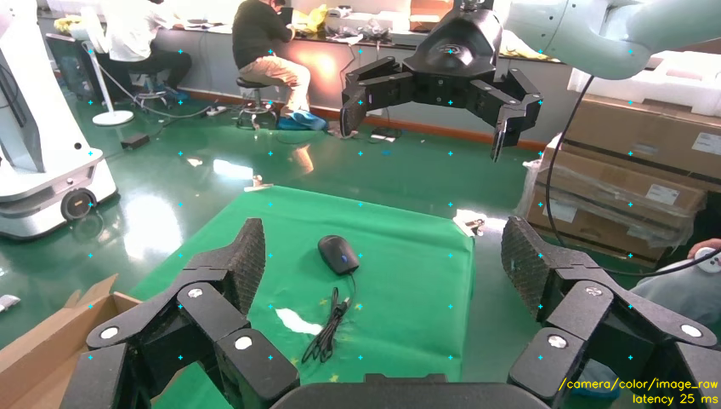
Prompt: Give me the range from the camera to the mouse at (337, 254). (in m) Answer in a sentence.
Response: The distance from the camera to the mouse at (337, 254) is 0.743 m.

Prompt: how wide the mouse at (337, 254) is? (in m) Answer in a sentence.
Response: The real-world width of the mouse at (337, 254) is close to 0.060 m.

